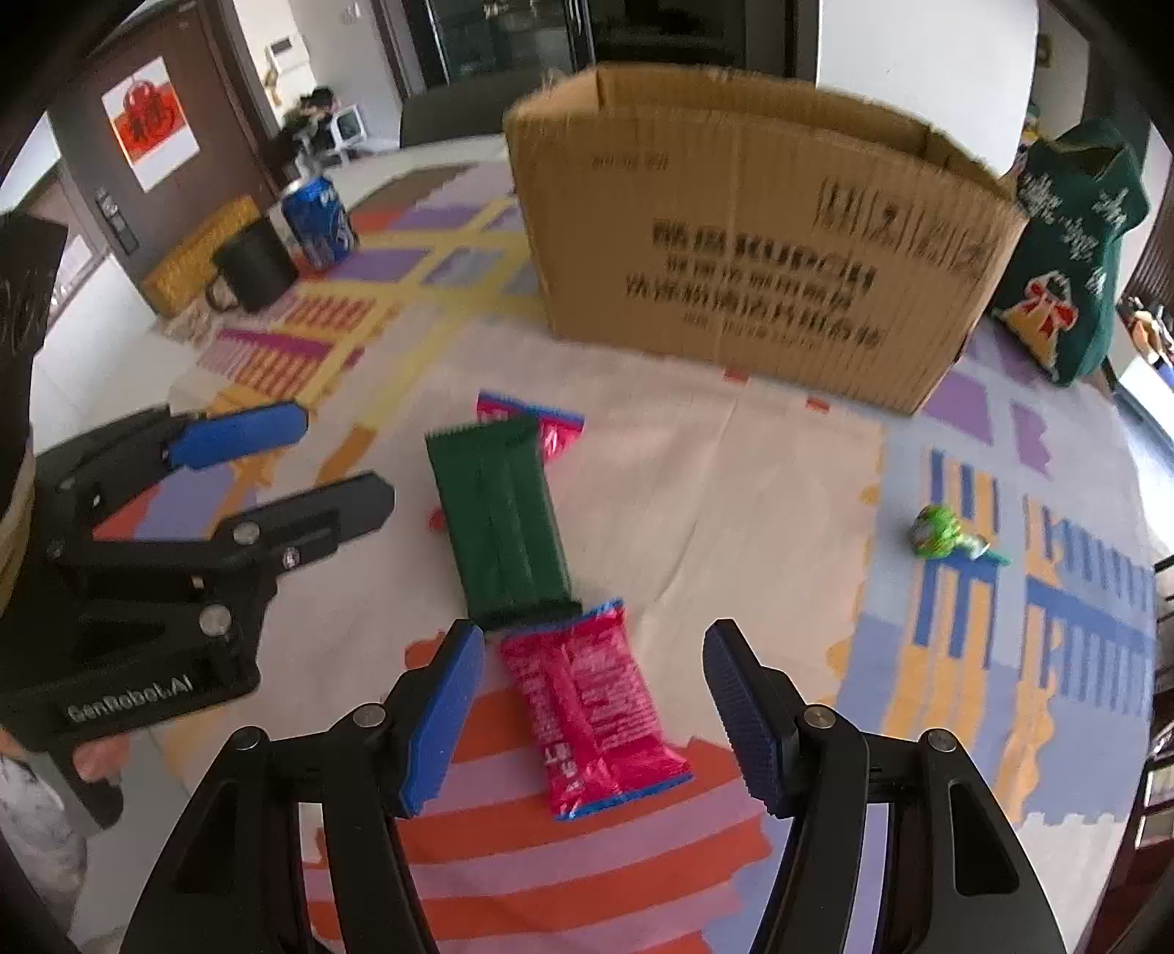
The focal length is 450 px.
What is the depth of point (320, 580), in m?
0.21
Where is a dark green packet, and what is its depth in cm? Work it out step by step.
Pixel: (503, 522)
Edge pixels: (480, 425), (526, 623)
Size in the image = √((526 - 480)² + (623 - 425)²) = 203 px
Actual size ≈ 8.5 cm
Distance = focal length × actual size / size in the image = 450 × 8.5 / 203 = 18.8 cm
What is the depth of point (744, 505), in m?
0.20
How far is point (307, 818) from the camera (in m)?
0.15
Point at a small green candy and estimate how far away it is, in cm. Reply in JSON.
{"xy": [936, 530], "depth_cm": 16.4}
